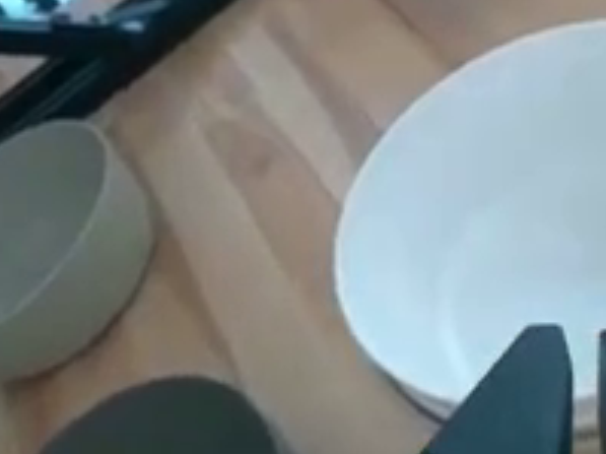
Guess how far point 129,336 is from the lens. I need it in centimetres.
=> 56.6 cm
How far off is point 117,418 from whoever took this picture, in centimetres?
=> 45.3 cm
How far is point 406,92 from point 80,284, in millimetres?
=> 201 mm
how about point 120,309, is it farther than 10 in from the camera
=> Yes
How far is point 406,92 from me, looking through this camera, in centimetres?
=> 56.0 cm
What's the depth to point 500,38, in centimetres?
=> 54.3 cm
